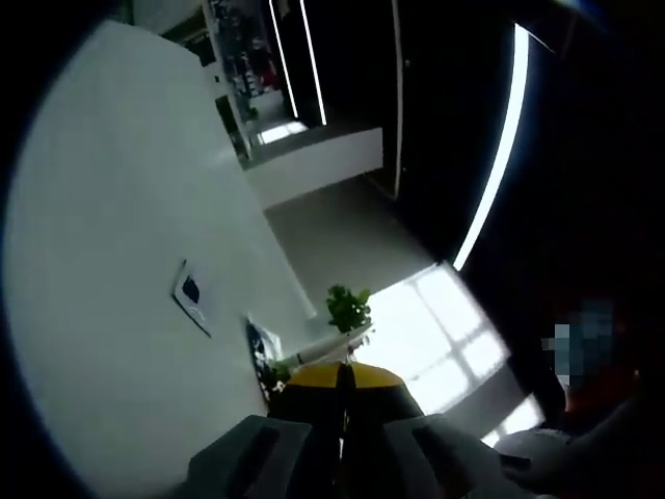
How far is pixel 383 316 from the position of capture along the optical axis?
100.82 inches

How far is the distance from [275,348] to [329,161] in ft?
9.304

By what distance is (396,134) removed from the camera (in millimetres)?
2487

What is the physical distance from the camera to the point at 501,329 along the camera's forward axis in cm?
226.8

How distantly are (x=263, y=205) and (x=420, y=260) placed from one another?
2.282 m

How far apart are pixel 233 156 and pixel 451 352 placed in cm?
273.6

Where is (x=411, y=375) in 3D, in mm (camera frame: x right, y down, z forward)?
(775, 1275, 2151)

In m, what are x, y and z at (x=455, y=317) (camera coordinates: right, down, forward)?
(1.419, 0.698, 2.453)

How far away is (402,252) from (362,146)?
5.207 feet

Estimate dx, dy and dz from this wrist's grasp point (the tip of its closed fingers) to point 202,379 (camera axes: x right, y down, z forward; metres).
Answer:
(-0.113, 0.047, 0.011)

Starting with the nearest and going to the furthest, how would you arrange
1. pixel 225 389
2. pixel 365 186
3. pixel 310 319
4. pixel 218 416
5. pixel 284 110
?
pixel 218 416 → pixel 225 389 → pixel 310 319 → pixel 365 186 → pixel 284 110

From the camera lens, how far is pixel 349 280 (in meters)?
2.786

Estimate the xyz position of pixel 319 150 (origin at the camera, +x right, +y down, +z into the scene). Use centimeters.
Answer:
(-30.1, -144.4, 258.0)

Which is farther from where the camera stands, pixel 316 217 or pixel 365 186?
pixel 365 186

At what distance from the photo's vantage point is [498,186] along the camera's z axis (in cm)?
142.6

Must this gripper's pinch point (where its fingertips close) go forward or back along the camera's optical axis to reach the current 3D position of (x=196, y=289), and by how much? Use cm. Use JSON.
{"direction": "forward", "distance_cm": 7.4}

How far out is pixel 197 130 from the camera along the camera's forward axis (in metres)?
0.349

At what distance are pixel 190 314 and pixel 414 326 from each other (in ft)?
8.527

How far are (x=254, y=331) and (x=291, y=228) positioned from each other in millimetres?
3126

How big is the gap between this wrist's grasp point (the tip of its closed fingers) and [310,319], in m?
1.060

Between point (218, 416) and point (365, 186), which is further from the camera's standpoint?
point (365, 186)

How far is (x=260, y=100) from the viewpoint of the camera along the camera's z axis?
420.0 cm

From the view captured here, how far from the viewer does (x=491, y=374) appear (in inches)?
77.89

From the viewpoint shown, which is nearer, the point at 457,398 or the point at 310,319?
the point at 310,319

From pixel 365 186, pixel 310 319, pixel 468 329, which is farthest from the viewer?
pixel 365 186

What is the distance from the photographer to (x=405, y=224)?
3229mm

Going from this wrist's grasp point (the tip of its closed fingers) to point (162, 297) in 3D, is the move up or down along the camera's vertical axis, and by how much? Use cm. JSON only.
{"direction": "up", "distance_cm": 2.1}
